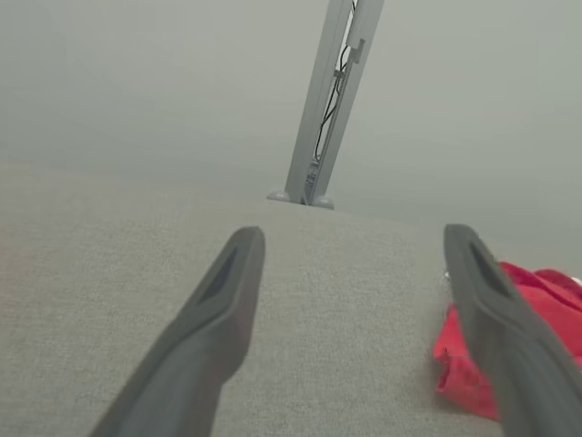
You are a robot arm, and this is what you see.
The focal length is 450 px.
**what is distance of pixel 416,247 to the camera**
16.4 in

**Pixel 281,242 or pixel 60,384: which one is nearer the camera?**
pixel 60,384

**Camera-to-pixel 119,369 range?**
9.5 in

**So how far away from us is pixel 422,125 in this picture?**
26.9 in

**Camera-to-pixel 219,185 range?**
28.2 in

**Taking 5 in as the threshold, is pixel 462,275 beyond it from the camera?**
no

